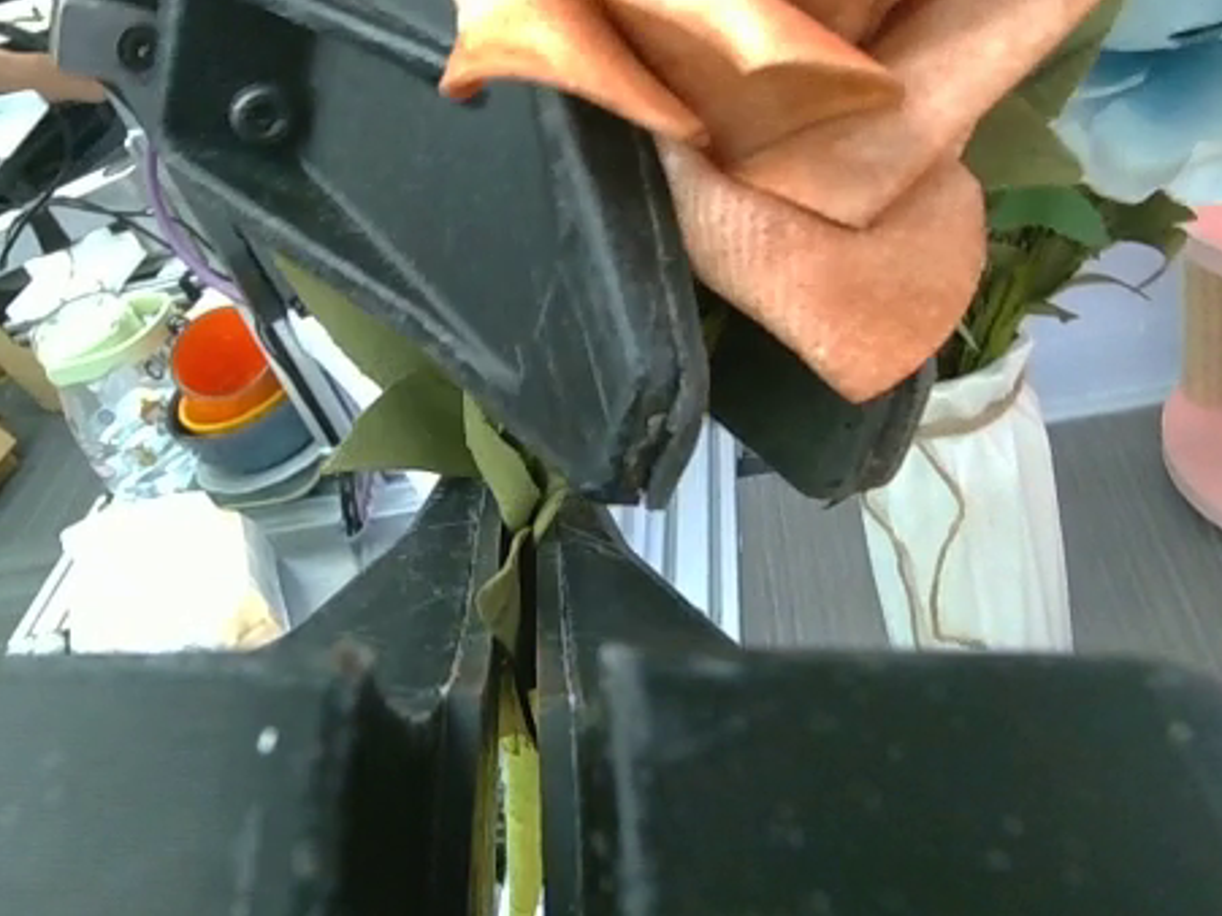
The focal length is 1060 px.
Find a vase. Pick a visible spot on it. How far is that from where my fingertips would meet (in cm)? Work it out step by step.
Where the fingertips would meet: pixel (520, 484), depth ≈ 14.9 cm
Vase: pixel (965, 548), depth ≈ 41.6 cm
Forward = object depth - fingertip depth = 41.6 - 14.9 = 26.7 cm
Right of the fingertips ≈ 17.0 cm
Down from the fingertips ≈ 5.8 cm
Distance = √(forward² + right² + down²) = √(26.7² + 17.0² + 5.8²) = 32.2 cm
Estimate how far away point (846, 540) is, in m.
0.652
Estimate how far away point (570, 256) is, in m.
0.091
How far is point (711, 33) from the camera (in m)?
0.080
